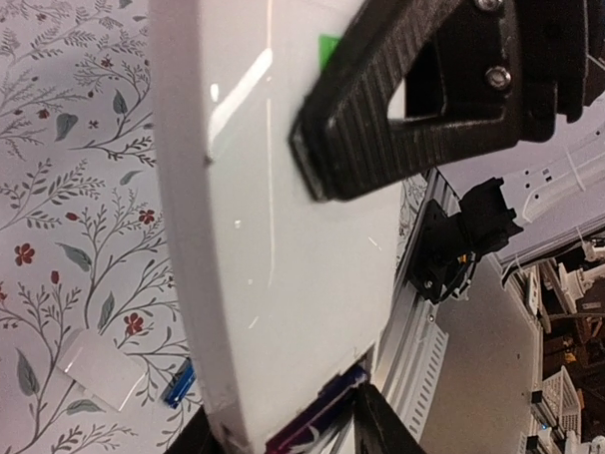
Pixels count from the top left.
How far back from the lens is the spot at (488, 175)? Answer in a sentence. The depth of the spot at (488, 175) is 62.8cm.
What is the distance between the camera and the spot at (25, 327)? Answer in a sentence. From the lens, the spot at (25, 327) is about 16.7cm away.
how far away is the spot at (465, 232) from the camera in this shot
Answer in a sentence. The estimated depth of the spot at (465, 232) from the camera is 44.1cm.
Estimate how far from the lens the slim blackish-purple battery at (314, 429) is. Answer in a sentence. The range from the camera to the slim blackish-purple battery at (314, 429) is 7.6cm.
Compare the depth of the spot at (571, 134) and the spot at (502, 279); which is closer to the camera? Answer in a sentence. Of the spot at (571, 134) and the spot at (502, 279), the shallower in depth is the spot at (571, 134).
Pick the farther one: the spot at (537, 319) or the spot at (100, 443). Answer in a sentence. Of the two, the spot at (537, 319) and the spot at (100, 443), the farther is the spot at (537, 319).
